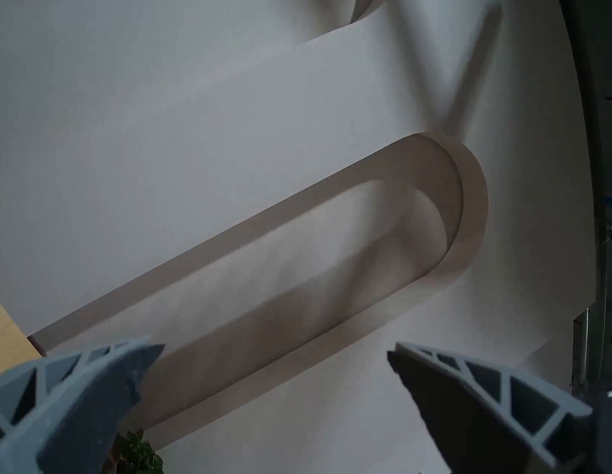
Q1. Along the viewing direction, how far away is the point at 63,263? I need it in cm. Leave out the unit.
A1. 121

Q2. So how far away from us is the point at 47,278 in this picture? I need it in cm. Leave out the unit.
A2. 120

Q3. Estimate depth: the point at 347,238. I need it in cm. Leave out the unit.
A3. 179

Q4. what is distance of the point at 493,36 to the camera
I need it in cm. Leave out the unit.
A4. 154

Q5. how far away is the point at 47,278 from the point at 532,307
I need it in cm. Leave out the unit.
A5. 254

